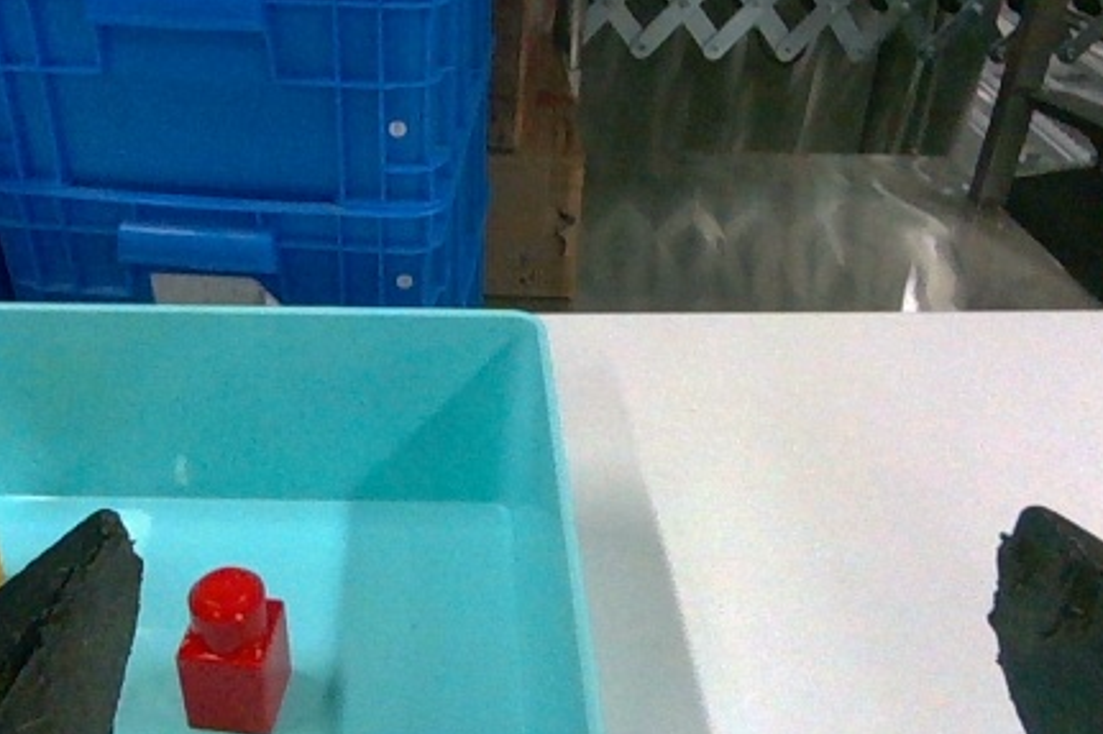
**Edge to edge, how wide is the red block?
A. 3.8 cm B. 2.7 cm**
A

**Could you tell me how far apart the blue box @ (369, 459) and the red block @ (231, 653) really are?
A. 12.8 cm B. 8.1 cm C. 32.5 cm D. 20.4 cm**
A

